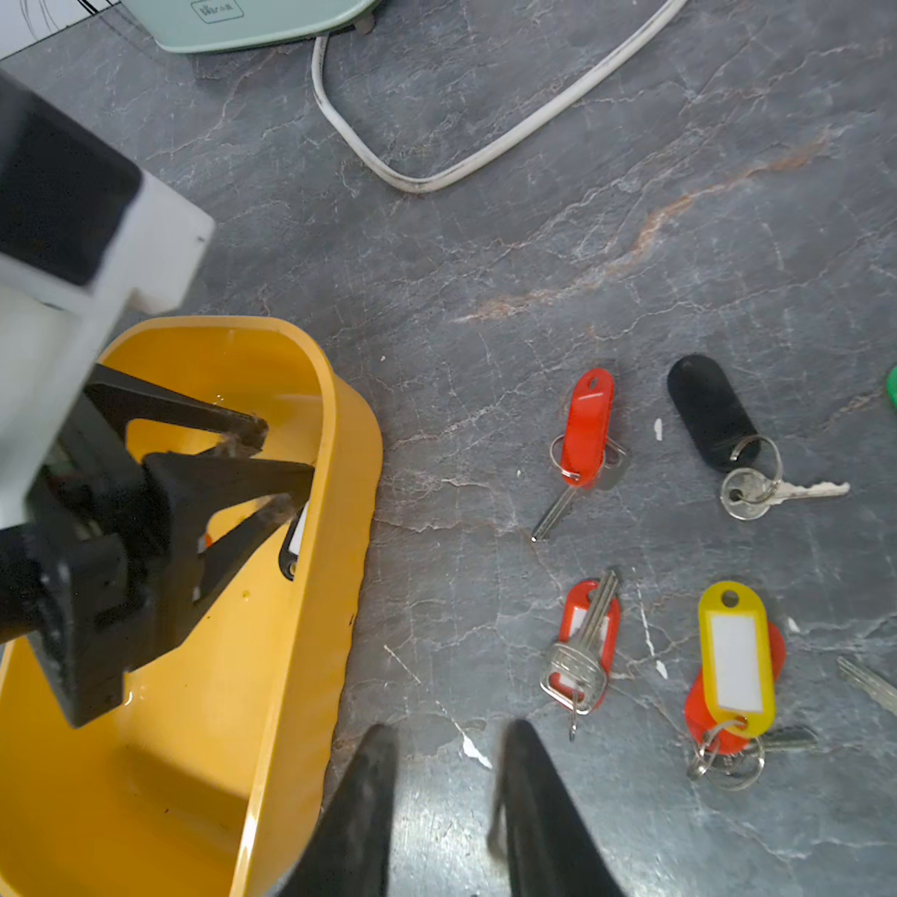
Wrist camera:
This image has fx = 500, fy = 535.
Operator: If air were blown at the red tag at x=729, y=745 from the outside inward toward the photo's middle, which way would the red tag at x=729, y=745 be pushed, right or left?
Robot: left
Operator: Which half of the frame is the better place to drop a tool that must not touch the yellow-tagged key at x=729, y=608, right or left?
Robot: left
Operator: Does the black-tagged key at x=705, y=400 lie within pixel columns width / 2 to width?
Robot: yes
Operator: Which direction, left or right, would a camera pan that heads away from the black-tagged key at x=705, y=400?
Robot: left
